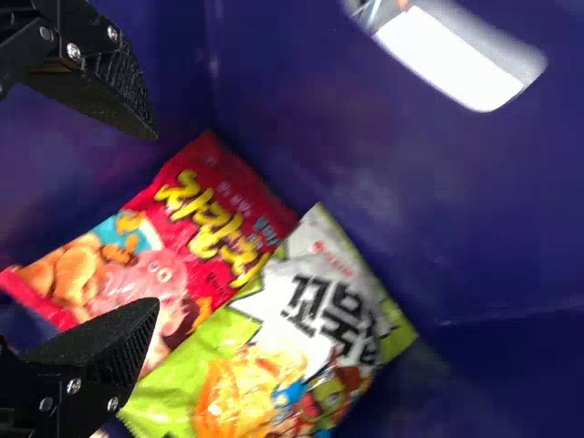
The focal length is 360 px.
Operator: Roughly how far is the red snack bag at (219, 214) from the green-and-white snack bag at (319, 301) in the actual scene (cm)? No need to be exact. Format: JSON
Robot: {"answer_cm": 12}
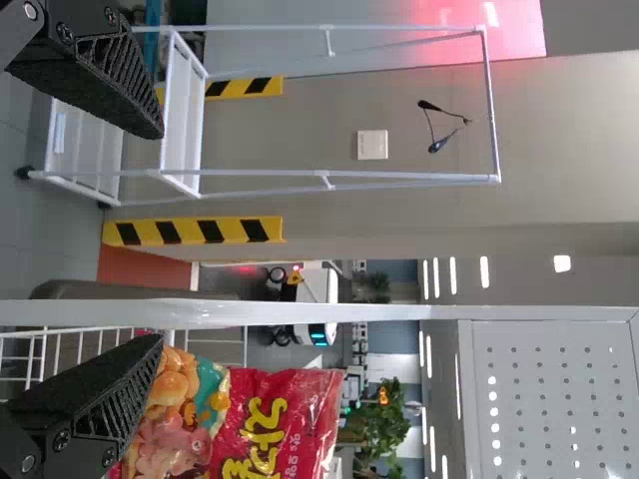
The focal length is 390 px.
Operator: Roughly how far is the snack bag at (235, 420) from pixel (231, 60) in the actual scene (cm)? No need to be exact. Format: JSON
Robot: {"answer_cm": 175}
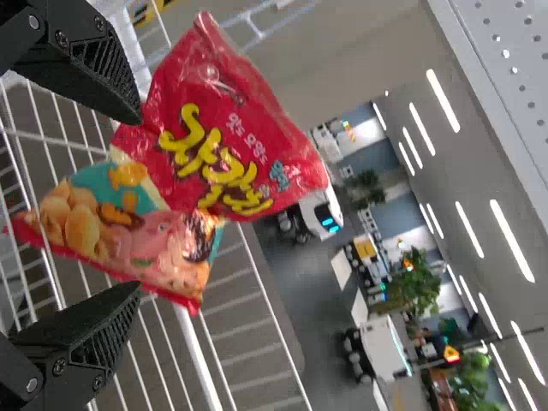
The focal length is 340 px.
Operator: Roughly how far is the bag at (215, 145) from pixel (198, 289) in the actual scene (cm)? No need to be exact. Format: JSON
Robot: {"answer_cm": 14}
